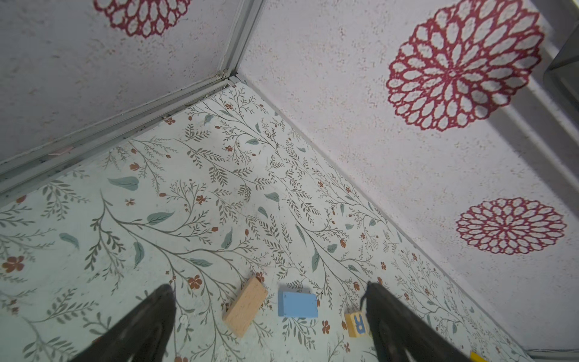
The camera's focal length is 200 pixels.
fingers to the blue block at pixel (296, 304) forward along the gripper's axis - 5 inches
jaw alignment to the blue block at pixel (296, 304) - 1 inch to the right, then 8 inches down
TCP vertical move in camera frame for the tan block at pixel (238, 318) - Down
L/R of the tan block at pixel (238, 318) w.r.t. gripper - Left
